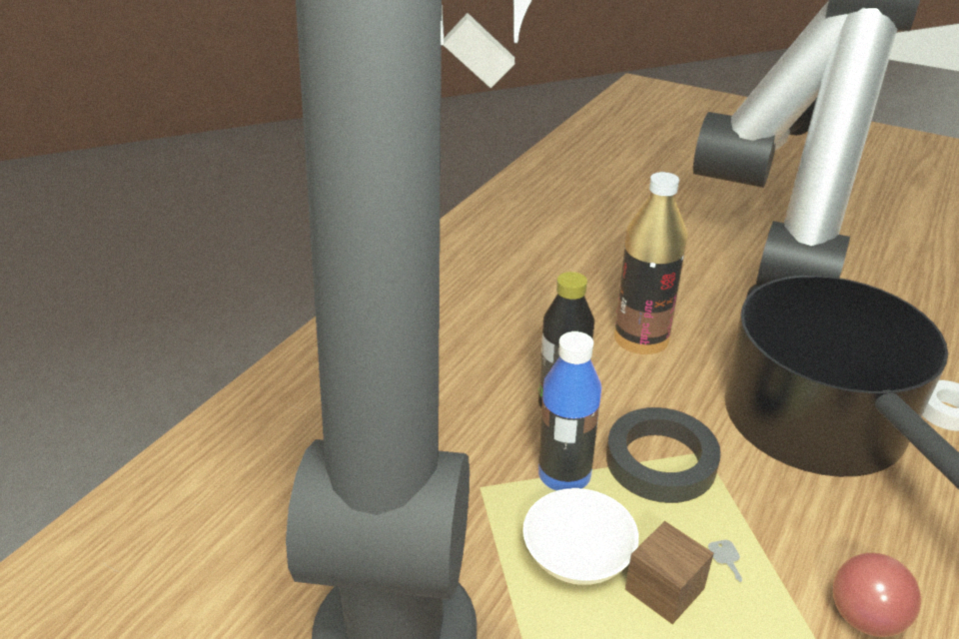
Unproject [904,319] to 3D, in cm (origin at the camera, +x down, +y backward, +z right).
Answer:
(-0.1, -90.3, 45.8)

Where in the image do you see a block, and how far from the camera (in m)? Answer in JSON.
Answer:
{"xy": [479, 50], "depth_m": 0.914}

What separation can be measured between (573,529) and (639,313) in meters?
0.294

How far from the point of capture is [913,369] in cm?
90.0

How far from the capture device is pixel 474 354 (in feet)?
3.305

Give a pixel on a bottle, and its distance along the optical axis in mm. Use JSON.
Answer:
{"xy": [569, 415], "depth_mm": 771}

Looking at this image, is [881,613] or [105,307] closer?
[881,613]

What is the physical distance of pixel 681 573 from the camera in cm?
69.5

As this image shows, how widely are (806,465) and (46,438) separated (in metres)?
1.966

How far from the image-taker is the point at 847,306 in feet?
3.104

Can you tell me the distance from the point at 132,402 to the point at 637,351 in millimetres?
1713

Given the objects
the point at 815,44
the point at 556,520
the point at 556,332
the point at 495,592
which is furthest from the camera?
the point at 815,44

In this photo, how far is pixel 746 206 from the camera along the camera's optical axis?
1.307 m

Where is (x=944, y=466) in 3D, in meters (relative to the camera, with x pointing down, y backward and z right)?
(0.121, -0.690, 0.382)

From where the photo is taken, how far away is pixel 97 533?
790 millimetres

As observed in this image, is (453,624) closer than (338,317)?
No

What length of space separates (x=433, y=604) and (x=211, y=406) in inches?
16.50

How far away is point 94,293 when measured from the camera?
270.3cm

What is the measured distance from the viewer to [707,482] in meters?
0.823
